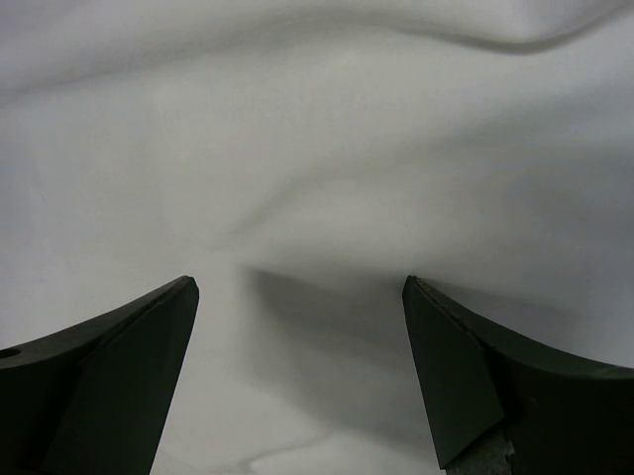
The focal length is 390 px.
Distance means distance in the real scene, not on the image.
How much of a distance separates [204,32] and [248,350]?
0.466 ft

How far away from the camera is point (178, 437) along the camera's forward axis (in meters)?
0.237

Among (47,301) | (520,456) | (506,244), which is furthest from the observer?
(47,301)

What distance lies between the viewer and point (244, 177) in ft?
0.535

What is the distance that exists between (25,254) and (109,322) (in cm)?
20.9

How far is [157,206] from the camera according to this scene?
189 mm

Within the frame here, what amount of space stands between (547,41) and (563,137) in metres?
0.027

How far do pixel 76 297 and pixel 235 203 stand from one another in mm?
144

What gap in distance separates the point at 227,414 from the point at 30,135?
188 millimetres

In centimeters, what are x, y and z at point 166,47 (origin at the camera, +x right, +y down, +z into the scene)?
(-6.2, -8.2, 15.9)

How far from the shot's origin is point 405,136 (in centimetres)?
13.1

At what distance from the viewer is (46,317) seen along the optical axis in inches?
10.36

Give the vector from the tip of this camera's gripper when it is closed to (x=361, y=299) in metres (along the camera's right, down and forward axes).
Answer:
(0.024, 0.006, 0.007)

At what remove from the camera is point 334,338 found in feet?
0.551

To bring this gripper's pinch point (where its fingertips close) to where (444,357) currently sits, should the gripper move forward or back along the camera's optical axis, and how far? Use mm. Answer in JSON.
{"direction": "back", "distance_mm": 43}

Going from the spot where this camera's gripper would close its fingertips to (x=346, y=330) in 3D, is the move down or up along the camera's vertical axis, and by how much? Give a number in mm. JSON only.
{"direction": "down", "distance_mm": 20}

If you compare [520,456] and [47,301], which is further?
[47,301]

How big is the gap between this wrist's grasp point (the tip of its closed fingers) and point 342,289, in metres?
0.019

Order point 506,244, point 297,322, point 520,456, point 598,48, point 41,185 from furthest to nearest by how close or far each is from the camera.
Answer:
point 41,185 > point 297,322 > point 506,244 > point 598,48 > point 520,456

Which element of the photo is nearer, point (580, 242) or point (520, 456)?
point (520, 456)

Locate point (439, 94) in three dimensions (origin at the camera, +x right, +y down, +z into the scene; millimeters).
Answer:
(39, -48, 123)

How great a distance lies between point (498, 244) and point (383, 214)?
4.0 centimetres

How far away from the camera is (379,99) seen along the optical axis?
0.431 feet

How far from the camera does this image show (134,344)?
9.8 centimetres

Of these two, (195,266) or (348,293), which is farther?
(195,266)

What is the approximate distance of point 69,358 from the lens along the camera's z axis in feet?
0.240

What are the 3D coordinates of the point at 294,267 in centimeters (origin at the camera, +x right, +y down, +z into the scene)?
(-1.0, 1.0, 16.6)
